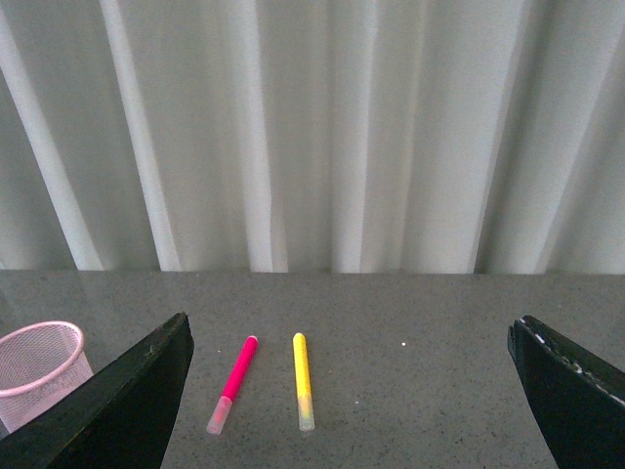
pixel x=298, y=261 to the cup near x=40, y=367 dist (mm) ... 391
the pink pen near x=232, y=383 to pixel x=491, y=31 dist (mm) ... 514
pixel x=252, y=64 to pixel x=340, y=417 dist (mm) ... 431
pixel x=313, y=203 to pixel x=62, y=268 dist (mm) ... 476
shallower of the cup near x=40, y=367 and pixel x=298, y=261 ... cup near x=40, y=367
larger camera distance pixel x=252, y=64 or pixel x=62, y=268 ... pixel x=62, y=268
